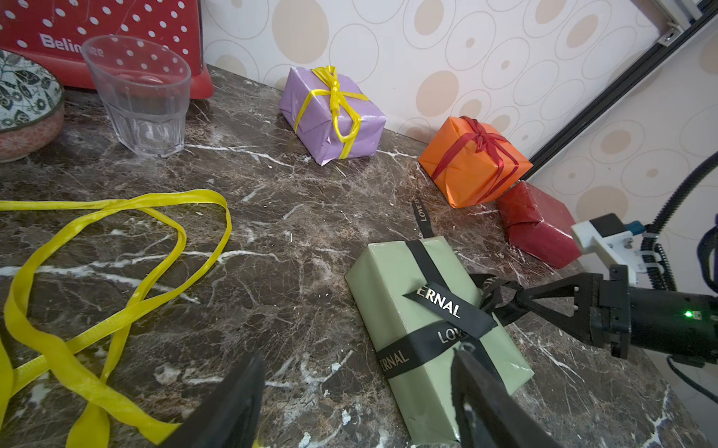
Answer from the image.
**Question:** If the black ribbon seen at (446, 309) were pulled directly toward the loose yellow ribbon seen at (65, 358), would it move to the right or left in the image?
[a] right [b] left
**Answer:** [b]

**Question:** Suppose both were swapped for identical balls at the same spots. Which ball would appear tinier, the loose yellow ribbon seen at (65, 358) or the black ribbon seen at (446, 309)?
[a] the black ribbon [b] the loose yellow ribbon
**Answer:** [a]

**Question:** Is the loose yellow ribbon seen at (65, 358) lost if only the left half of the frame is kept?
[a] no [b] yes
**Answer:** [a]

**Question:** If a grayscale depth render shows close things white and distant things black, which would be blacker, the black ribbon seen at (446, 309) or the loose yellow ribbon seen at (65, 358)?
[a] the black ribbon [b] the loose yellow ribbon
**Answer:** [a]

